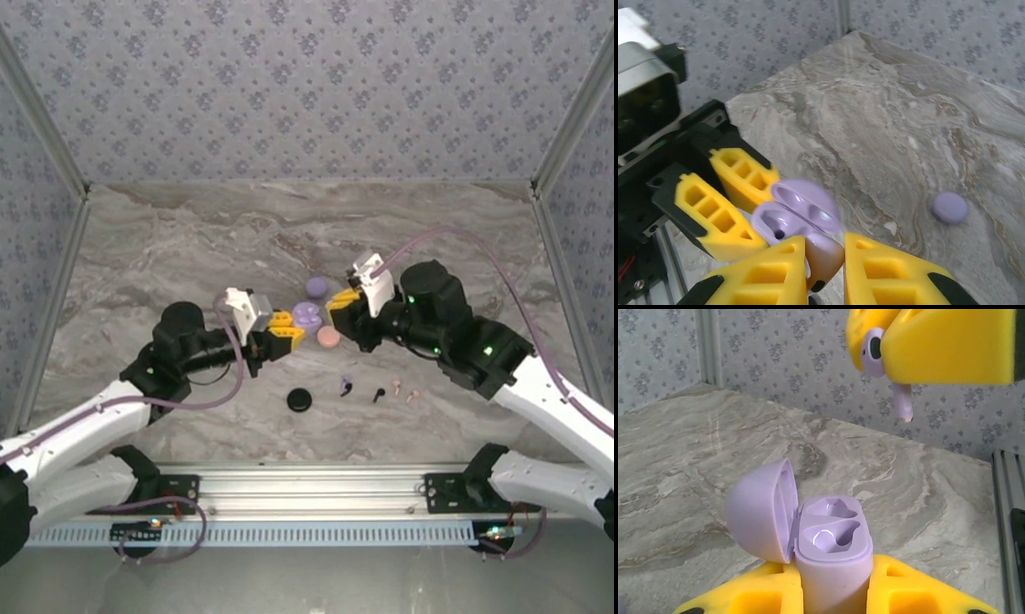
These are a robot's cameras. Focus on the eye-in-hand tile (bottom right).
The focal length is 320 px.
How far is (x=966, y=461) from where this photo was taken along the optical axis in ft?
2.06

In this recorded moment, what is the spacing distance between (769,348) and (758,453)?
0.32 metres

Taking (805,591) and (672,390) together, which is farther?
(672,390)

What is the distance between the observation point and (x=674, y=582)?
0.34 metres

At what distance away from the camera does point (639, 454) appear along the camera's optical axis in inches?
20.53

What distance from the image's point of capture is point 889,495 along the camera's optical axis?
0.51 metres

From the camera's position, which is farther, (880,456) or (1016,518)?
(880,456)

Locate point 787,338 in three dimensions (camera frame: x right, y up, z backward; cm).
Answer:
(-7.9, 28.4, -73.1)

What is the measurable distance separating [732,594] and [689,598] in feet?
1.02

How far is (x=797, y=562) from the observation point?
73 mm

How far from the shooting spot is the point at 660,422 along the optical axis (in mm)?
610

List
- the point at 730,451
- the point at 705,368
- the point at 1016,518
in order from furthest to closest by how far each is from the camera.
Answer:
the point at 705,368 > the point at 730,451 > the point at 1016,518

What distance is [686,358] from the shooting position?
2.526ft

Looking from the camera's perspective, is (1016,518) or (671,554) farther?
(1016,518)

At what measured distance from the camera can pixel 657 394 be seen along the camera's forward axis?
28.13 inches

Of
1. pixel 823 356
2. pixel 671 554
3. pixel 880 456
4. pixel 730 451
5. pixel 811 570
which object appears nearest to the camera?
pixel 811 570

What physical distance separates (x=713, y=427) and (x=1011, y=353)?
599mm

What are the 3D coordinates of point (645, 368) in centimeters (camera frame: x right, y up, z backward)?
(-37.1, 19.7, -67.0)

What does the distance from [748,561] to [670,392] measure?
1.793 ft

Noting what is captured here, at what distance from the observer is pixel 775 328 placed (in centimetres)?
73.2

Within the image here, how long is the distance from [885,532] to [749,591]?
0.40m

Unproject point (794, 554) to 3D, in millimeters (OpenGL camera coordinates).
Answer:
(-6, -22, -77)

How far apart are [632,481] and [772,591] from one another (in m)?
0.48
